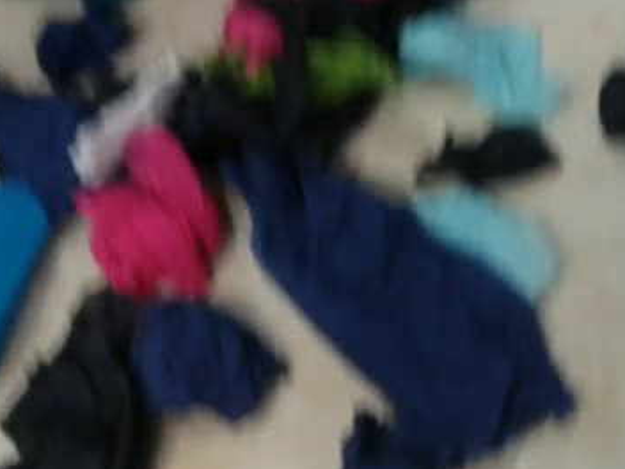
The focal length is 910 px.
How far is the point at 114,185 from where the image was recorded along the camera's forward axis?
33.7cm

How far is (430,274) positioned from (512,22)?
117 mm

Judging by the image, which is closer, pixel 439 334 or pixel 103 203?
pixel 439 334

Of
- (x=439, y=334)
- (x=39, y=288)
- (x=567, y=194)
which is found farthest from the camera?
(x=39, y=288)

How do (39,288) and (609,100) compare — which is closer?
(609,100)

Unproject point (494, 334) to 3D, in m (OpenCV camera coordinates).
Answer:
(0.058, 0.032, 0.287)

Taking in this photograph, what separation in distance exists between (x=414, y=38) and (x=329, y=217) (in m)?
0.07

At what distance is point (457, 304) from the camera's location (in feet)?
0.96

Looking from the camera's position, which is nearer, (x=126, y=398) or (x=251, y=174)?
(x=126, y=398)

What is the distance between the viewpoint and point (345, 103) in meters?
0.33

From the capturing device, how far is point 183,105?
0.33 metres

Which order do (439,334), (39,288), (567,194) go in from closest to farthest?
(439,334), (567,194), (39,288)

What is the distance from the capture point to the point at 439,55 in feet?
1.06

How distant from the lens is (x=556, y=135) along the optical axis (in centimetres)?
32.3

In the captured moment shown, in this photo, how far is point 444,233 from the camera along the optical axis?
0.31 meters

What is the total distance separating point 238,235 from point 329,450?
9.1 centimetres

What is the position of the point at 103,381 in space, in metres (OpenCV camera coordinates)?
(-0.070, 0.050, 0.300)

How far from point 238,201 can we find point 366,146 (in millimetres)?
54

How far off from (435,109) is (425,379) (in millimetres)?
114

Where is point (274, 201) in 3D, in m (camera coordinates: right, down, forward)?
(-0.013, -0.012, 0.318)

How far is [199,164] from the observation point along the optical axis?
1.108ft

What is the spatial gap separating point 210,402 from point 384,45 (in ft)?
0.47

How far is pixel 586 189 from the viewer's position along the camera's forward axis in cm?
31.1
